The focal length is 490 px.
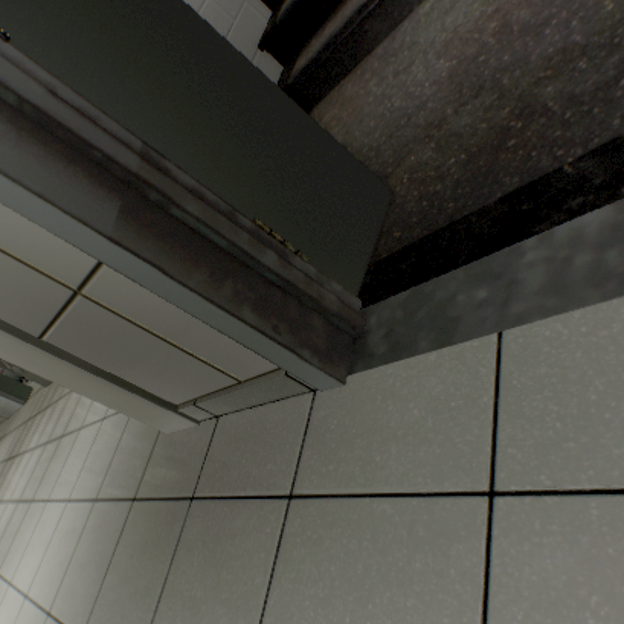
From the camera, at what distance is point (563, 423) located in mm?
750

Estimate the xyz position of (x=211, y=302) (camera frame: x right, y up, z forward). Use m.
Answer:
(-0.21, 0.02, 1.00)

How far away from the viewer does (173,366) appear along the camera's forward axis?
139 centimetres

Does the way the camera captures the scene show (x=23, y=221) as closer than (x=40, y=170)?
No

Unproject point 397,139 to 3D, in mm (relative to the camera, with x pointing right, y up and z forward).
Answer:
(259, 540, 1668)

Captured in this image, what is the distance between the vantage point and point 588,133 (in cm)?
104

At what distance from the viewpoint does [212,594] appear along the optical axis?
113 cm

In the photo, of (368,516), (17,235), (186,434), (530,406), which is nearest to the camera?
(530,406)

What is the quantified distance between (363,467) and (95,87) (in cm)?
94

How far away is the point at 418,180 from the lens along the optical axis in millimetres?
1430

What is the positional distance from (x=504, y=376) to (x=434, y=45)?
1.40 metres

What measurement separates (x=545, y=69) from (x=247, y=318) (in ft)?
2.96

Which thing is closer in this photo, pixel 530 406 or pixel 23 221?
pixel 530 406

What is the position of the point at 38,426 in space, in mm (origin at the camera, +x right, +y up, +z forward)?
(-2796, -1168, 4604)

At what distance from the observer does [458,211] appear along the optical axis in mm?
1219

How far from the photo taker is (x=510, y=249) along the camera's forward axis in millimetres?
1028

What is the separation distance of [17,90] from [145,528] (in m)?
1.38

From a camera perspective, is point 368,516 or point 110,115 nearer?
point 368,516

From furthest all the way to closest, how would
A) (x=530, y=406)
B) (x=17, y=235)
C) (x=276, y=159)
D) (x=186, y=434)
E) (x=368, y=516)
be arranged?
(x=186, y=434)
(x=276, y=159)
(x=17, y=235)
(x=368, y=516)
(x=530, y=406)

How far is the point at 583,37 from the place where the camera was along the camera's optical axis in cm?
122

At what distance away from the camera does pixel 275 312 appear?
111cm

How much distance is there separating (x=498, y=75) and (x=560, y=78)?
0.24 meters

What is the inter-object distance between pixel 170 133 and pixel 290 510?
0.88m
